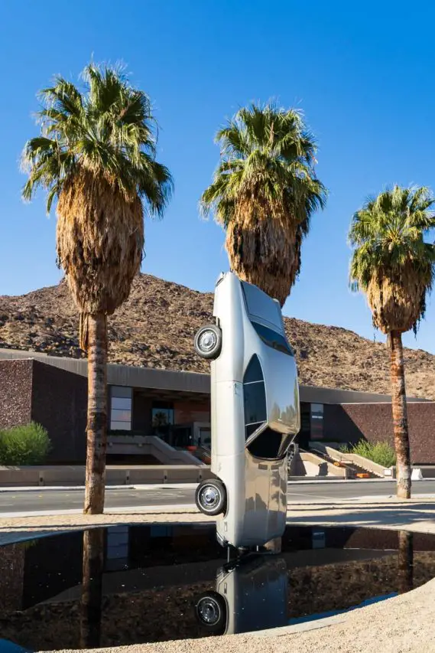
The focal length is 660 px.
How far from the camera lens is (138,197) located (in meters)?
17.4

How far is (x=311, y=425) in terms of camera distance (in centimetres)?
5922

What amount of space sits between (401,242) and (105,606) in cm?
1821

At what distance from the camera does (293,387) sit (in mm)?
10750

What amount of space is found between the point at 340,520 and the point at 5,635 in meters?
11.8

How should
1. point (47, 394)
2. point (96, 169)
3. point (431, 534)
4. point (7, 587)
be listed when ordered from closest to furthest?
point (7, 587), point (431, 534), point (96, 169), point (47, 394)

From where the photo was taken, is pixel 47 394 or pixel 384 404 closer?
pixel 47 394

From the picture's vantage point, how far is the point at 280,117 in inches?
758

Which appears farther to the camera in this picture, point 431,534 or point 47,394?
point 47,394

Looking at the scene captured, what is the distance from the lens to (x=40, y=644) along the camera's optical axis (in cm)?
570

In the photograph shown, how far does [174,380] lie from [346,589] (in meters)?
42.0

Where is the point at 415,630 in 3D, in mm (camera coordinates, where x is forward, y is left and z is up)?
(6324, -1892, -2900)

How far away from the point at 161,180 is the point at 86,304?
13.5 feet

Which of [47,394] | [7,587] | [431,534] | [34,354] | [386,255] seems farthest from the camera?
[34,354]

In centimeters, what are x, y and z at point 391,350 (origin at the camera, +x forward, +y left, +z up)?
(2284, -602, -84)

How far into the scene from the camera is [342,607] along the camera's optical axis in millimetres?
7258

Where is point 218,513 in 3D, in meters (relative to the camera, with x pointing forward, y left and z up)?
(9.90, -0.01, -2.79)

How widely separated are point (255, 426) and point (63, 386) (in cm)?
3268

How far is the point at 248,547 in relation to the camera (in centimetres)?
1065

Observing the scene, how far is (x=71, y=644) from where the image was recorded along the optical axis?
5.75m

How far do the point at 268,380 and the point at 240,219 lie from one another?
9.68 m

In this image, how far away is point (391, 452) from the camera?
2000 inches
